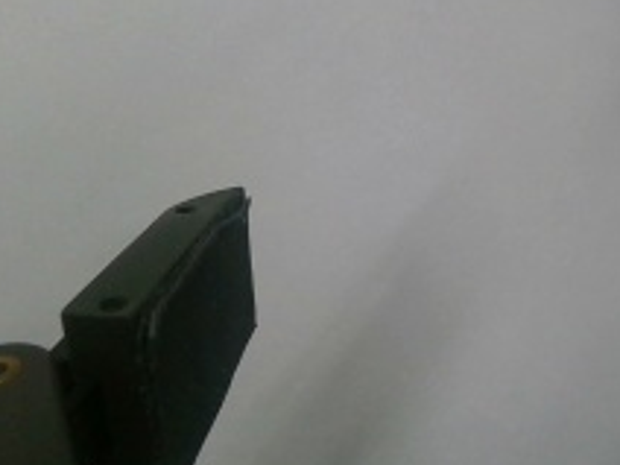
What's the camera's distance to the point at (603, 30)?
Depth: 20.5 cm.
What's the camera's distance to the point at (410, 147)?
About 18.5 cm from the camera.
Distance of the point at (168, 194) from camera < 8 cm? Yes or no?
no
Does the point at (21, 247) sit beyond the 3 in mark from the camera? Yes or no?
yes
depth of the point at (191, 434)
About 8.6 cm.
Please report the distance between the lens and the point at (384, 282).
Looks like 16.8 cm.
